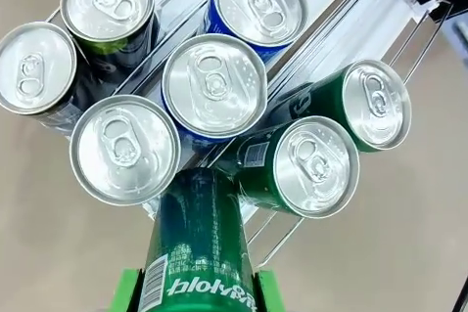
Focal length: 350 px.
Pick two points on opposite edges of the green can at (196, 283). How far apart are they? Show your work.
Actual size ≈ 4.3 cm
Edge pixels: (145, 273), (255, 296)
Size in pixels = √((255 − 145)² + (296 − 273)²) = 112 px
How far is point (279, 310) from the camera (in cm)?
11.5
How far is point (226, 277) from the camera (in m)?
0.12
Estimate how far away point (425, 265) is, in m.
0.34
